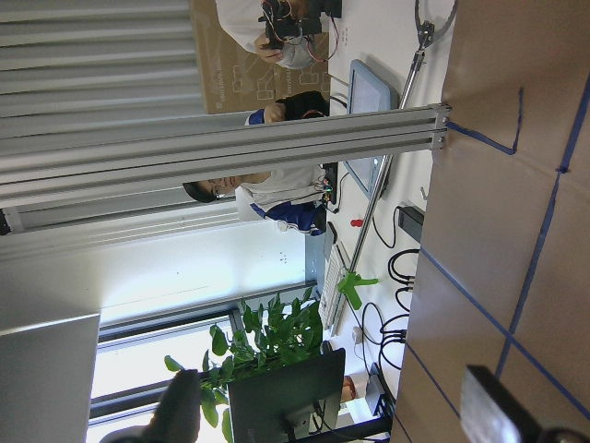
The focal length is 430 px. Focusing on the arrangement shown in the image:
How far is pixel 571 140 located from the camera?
0.459 m

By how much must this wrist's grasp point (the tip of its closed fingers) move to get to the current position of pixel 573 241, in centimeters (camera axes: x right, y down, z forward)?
(29.7, -3.6, 31.6)

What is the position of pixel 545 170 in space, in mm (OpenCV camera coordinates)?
(289, -60, 498)

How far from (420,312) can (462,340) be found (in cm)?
12.6

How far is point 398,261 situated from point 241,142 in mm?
615

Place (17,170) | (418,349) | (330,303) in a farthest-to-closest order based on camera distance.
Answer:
(330,303)
(418,349)
(17,170)

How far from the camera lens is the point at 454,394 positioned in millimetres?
765

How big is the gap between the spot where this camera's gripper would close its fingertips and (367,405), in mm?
1326

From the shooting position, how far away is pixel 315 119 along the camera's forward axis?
0.600 m

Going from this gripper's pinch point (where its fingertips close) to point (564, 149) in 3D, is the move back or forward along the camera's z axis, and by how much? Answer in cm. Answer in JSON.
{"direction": "forward", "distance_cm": 30.8}

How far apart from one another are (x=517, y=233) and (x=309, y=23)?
84.8cm

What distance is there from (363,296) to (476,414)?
3.920ft

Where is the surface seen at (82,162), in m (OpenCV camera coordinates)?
(-0.260, -0.071, 0.520)

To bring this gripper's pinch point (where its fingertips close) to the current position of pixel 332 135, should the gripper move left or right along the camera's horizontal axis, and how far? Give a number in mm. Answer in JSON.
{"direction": "right", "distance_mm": 38}

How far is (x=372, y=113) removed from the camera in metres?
0.620

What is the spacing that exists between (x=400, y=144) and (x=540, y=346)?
1.085 ft

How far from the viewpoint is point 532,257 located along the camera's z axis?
53.9 cm

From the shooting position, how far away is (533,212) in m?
0.525

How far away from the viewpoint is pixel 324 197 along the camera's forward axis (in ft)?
4.701

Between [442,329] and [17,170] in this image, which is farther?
[442,329]

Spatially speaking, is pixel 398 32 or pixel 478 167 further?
pixel 398 32

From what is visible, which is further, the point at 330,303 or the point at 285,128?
the point at 330,303

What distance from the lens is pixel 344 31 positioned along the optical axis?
1.137 meters

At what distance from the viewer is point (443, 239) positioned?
718mm

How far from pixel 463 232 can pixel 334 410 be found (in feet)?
2.609

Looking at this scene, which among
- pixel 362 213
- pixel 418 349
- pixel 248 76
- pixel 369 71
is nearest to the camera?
pixel 418 349

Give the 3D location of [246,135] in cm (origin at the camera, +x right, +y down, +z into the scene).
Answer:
(-6.6, -11.4, 56.5)
